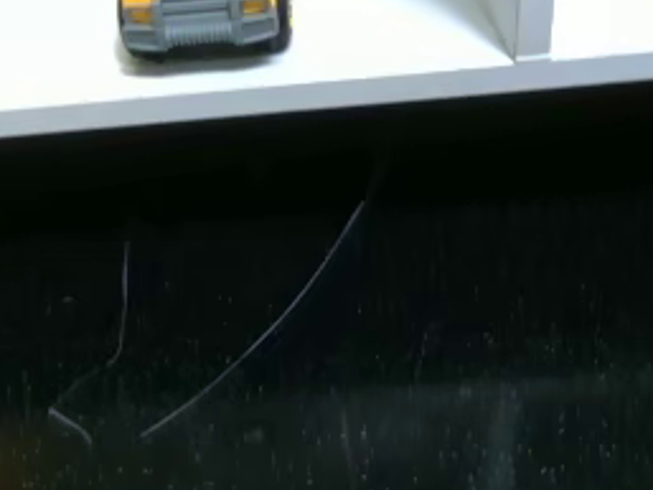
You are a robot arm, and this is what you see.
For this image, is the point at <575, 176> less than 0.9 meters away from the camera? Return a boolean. true
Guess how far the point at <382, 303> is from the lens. 34.2 centimeters
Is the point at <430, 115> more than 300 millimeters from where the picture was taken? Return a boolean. true
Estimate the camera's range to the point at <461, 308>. 33.8 centimeters
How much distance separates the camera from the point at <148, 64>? 31.8 centimeters
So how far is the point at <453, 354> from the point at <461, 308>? 2.6 centimeters
